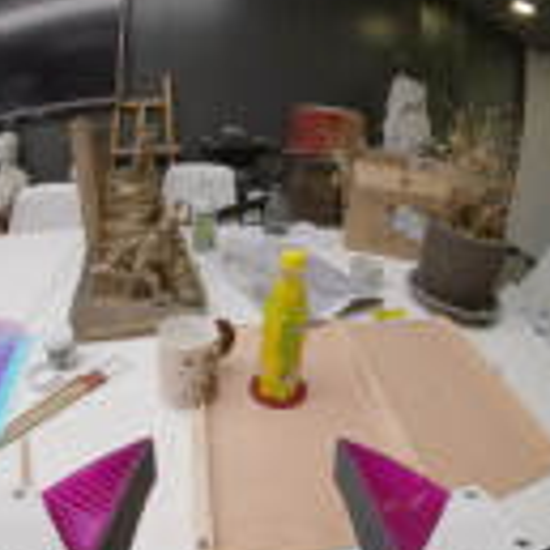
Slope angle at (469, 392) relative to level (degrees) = 0°
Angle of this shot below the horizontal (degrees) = 25°
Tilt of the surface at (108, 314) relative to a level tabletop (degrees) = 3°
